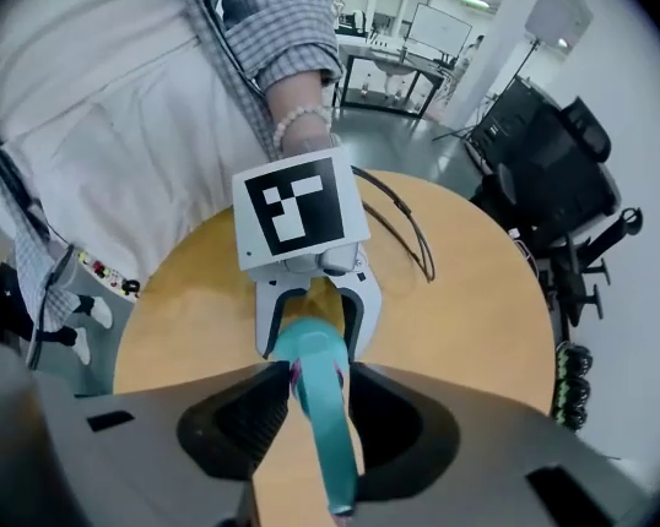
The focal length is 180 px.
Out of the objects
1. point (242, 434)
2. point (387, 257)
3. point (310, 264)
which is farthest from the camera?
point (387, 257)

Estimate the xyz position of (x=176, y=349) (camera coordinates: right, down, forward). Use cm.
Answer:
(-23.5, 13.2, 21.2)

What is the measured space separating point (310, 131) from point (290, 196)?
80 mm

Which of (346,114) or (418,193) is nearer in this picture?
(418,193)

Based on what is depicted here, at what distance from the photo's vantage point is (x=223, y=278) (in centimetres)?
25.7

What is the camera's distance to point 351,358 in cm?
19.0

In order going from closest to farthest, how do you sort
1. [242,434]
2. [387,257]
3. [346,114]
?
[242,434]
[387,257]
[346,114]

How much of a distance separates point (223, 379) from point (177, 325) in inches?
9.90

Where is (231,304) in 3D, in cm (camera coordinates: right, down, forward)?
(-14.6, 6.0, 24.7)

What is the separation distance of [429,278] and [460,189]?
1764 millimetres

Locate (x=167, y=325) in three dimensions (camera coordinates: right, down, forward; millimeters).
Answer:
(-256, 96, 221)

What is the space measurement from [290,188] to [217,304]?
0.230 m

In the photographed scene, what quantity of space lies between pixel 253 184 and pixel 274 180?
0.012 metres

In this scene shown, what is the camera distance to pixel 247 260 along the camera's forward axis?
11.6 centimetres

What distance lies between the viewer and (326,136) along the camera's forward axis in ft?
0.462

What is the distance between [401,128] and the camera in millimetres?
1726

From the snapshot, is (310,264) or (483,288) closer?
(310,264)

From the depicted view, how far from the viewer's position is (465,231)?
348 millimetres

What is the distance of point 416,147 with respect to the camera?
163.0 cm

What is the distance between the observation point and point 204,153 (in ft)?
0.578

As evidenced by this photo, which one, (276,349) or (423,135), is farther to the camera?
(423,135)

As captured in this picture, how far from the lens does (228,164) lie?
211mm

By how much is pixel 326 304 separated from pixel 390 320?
101mm
